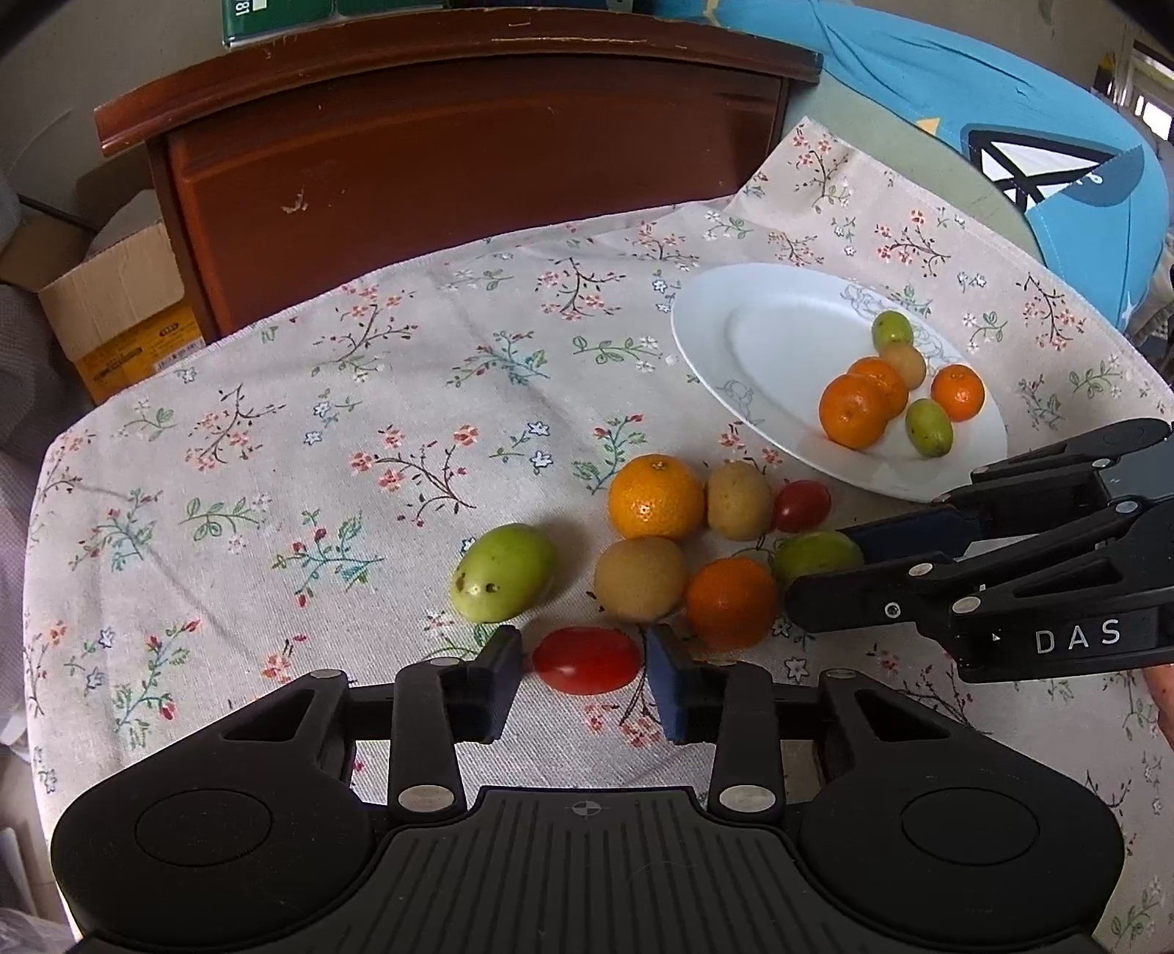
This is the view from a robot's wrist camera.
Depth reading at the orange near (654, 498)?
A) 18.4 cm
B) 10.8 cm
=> A)
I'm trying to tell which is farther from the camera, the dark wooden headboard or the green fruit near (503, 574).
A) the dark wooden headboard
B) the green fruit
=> A)
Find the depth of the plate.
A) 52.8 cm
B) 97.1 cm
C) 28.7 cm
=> C)
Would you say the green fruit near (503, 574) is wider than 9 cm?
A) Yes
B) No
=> B)
